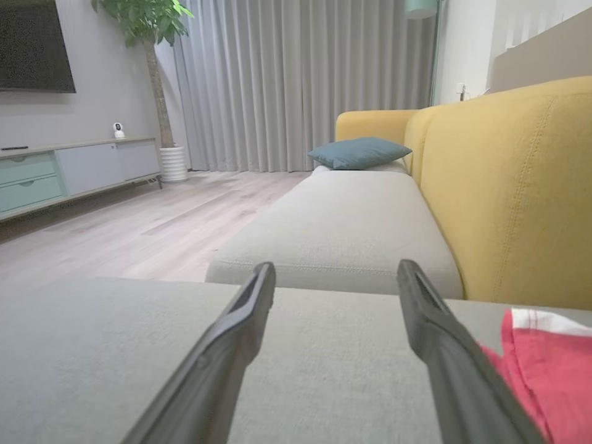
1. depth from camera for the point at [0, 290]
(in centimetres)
135 cm or so.
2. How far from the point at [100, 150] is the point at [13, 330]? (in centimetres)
Straight line: 249 cm.
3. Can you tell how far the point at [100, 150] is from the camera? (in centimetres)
Depth: 253 cm.
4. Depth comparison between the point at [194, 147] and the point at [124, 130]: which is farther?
Probably the point at [194, 147].
